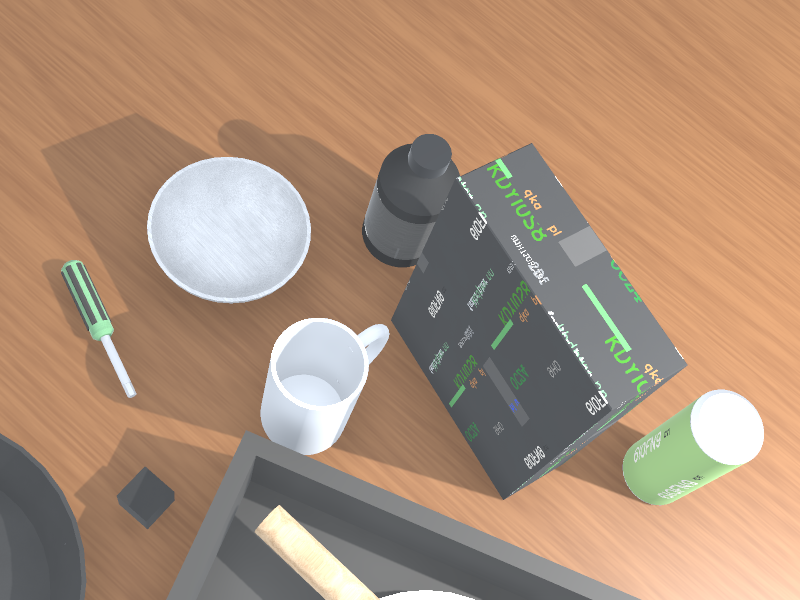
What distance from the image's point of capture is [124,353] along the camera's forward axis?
803mm

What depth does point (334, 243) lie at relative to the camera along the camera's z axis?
34.26 inches

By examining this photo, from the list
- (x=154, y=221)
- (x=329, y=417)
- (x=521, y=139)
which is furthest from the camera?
(x=521, y=139)

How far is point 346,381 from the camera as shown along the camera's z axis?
30.70 inches

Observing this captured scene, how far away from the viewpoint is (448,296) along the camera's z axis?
0.73 meters

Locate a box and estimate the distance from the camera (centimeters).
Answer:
(527, 322), 64.4 centimeters

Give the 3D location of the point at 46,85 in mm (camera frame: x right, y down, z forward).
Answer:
(-292, -177, 880)

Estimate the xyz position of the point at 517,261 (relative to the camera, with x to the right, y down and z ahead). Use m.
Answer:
(0.069, -0.023, 0.628)

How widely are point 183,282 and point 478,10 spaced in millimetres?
394

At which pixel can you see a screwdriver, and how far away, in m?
(94, 315), 0.792 m

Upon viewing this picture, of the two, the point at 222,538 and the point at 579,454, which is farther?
the point at 579,454

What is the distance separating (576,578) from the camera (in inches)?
28.34

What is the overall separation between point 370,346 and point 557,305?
0.20 metres

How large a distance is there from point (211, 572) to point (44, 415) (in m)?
0.17

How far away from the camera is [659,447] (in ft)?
2.52

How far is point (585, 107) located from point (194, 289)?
1.309ft

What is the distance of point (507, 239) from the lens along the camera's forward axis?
0.63 metres

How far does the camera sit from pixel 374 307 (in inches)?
33.63

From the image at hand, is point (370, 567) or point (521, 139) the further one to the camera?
point (521, 139)
